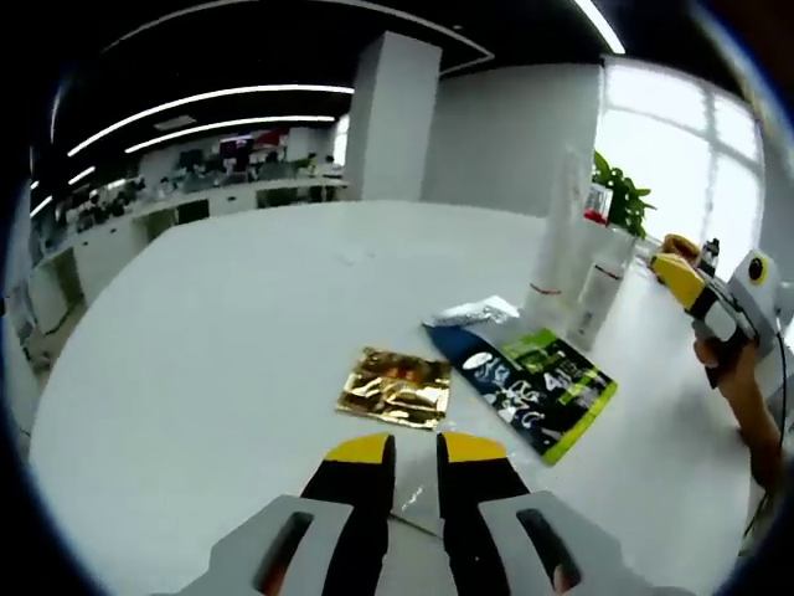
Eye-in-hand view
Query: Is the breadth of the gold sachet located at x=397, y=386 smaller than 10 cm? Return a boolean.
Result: True
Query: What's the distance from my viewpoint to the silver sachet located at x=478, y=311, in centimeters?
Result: ~24.9 cm
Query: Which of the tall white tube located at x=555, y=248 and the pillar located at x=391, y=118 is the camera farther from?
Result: The pillar
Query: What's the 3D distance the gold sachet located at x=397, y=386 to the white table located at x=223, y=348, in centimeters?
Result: ~13.8 cm
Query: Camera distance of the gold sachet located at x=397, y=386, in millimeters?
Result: ~161 mm
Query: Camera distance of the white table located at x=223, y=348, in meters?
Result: ~0.166 m
